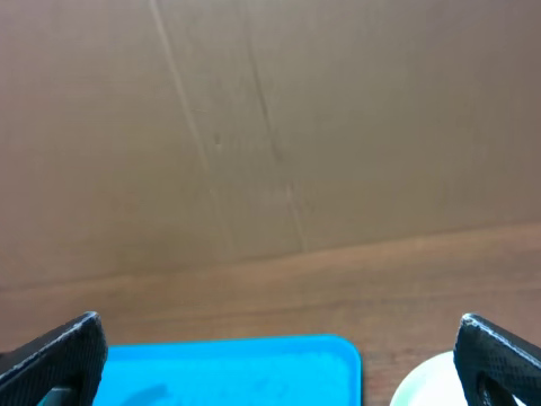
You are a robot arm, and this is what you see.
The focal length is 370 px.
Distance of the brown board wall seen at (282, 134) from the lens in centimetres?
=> 61.8 cm
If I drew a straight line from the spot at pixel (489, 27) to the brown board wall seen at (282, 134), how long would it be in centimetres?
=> 33.2 cm
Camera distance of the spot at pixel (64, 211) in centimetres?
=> 79.8 cm
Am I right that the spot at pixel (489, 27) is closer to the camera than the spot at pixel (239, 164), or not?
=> Yes
